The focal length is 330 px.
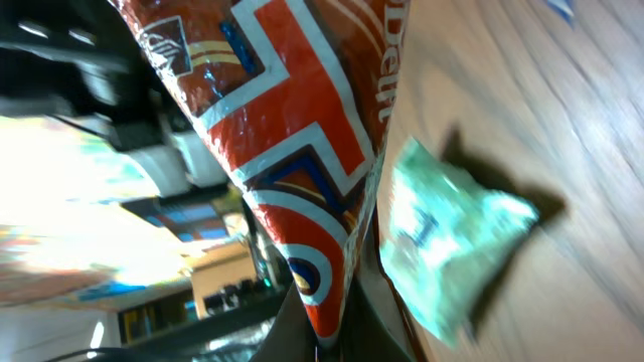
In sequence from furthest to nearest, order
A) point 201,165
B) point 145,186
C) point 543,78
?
point 145,186 → point 201,165 → point 543,78

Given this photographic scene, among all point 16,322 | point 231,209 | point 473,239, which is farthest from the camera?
point 16,322

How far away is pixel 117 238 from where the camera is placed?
222.8 cm

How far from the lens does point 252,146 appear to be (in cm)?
6.0

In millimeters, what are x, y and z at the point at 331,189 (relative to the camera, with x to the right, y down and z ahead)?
(2, 2, 63)

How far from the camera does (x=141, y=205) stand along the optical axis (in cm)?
150.0

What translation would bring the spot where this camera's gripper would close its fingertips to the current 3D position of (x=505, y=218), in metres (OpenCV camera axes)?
(0.080, -0.018, 0.043)

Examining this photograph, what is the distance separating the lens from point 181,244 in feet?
9.298

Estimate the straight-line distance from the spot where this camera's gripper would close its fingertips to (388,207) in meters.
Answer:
0.183

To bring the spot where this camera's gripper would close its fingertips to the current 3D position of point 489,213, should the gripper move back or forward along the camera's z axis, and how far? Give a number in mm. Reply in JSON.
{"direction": "forward", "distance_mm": 49}

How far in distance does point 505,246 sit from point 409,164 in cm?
6.2

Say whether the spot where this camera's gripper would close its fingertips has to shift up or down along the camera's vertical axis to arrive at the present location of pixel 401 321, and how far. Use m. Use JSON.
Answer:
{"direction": "down", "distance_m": 0.094}

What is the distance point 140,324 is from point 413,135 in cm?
474.2

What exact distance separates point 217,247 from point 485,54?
11.116ft

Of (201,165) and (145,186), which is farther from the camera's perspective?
(145,186)

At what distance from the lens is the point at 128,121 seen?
0.332m

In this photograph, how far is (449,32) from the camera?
15.8cm

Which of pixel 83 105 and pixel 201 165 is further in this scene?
pixel 201 165

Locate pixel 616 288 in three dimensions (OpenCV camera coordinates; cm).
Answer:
(10.6, 3.9, 11.5)

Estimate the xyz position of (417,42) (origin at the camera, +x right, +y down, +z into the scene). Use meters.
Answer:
(0.055, -0.077, 0.183)

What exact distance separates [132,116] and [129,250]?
2.631m

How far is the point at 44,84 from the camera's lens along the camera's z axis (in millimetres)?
264

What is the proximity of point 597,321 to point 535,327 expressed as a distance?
3.3 cm

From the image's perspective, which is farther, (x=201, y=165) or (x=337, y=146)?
(x=201, y=165)

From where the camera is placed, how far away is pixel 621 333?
118 millimetres

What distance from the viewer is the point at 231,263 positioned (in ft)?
12.065

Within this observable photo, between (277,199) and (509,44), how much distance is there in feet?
0.405
